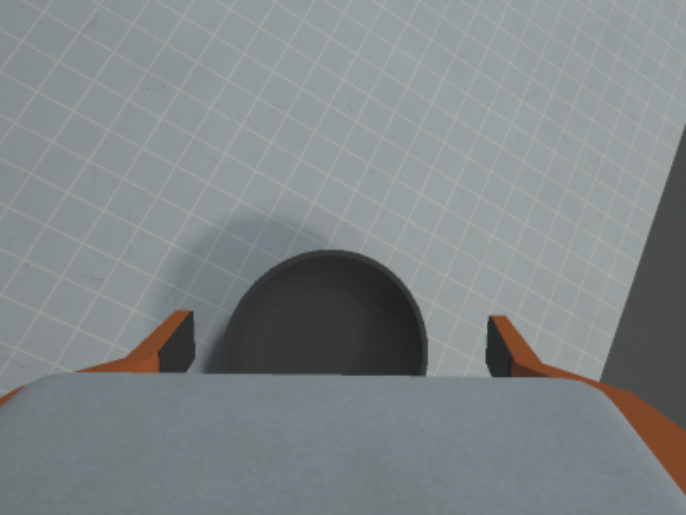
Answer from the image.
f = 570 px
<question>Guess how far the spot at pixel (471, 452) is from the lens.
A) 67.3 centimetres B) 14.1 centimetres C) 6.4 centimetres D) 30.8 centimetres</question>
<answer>C)</answer>
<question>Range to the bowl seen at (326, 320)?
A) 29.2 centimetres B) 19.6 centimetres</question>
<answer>A)</answer>
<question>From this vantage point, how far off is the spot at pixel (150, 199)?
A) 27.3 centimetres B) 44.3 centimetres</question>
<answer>A)</answer>
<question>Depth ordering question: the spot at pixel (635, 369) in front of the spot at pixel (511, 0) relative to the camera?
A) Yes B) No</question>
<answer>B)</answer>
